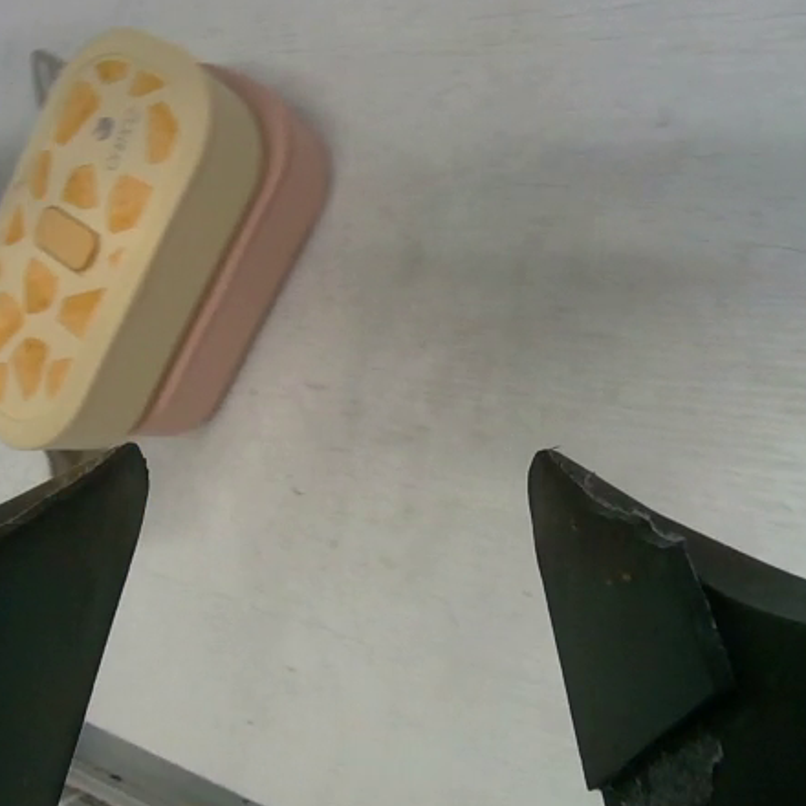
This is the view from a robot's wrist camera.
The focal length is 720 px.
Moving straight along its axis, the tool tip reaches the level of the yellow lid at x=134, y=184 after 172 mm.
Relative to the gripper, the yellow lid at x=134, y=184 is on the left.
